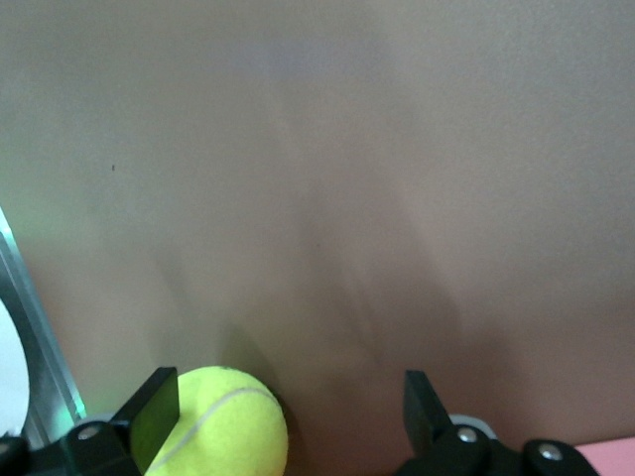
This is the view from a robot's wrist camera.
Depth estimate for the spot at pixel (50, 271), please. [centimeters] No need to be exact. 23 cm
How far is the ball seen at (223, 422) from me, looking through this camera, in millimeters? 146 mm
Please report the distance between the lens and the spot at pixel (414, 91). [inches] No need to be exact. 6 in
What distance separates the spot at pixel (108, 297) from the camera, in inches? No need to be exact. 8 in
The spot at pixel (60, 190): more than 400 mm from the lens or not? no
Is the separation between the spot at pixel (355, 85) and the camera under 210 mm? yes
